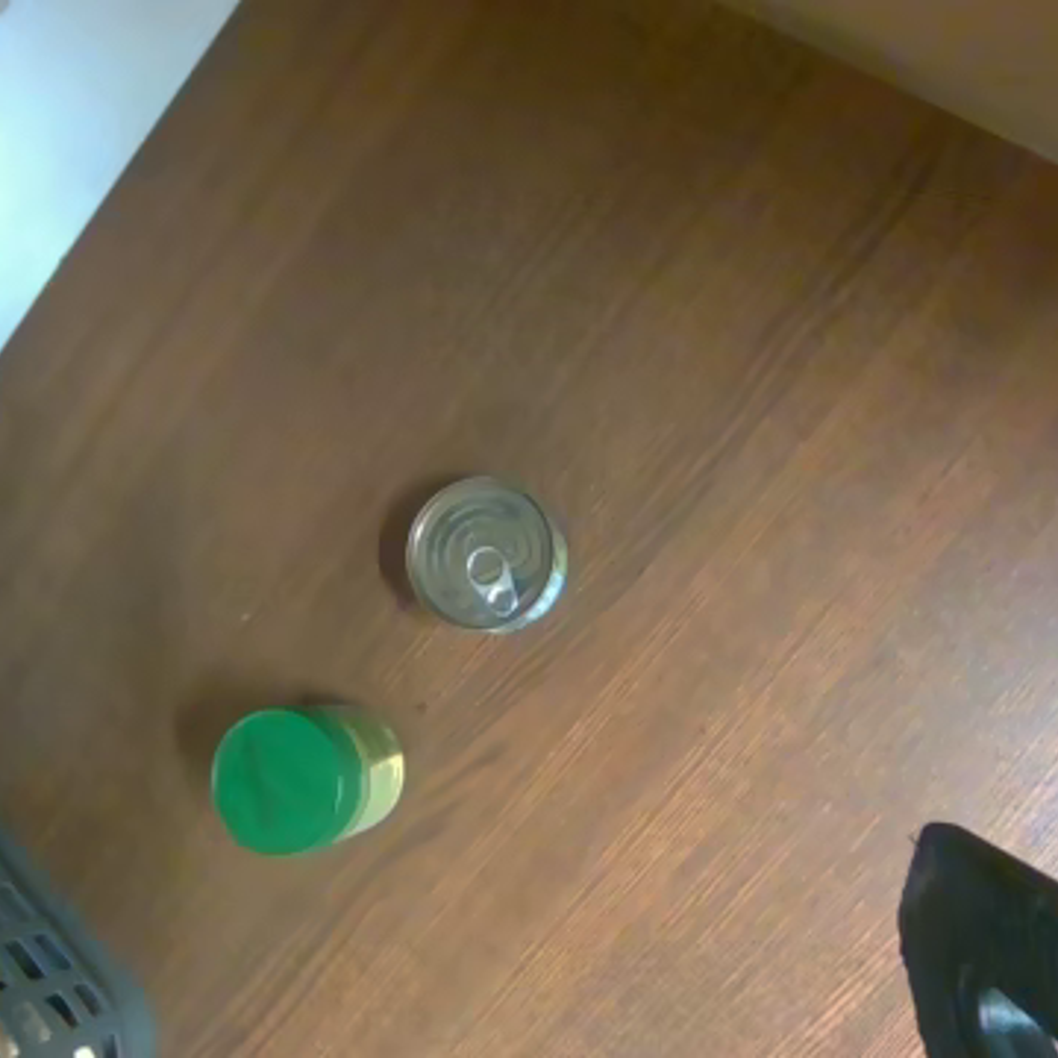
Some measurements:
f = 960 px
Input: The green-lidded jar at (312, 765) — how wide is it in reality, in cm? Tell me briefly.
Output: The width of the green-lidded jar at (312, 765) is 6.2 centimeters.
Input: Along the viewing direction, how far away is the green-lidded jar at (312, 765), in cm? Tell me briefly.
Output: Seen from the camera, the green-lidded jar at (312, 765) lies at a depth of 42.2 centimeters.
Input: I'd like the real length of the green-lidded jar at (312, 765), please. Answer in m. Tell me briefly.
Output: Measured end to end, the green-lidded jar at (312, 765) is approximately 0.093 meters.
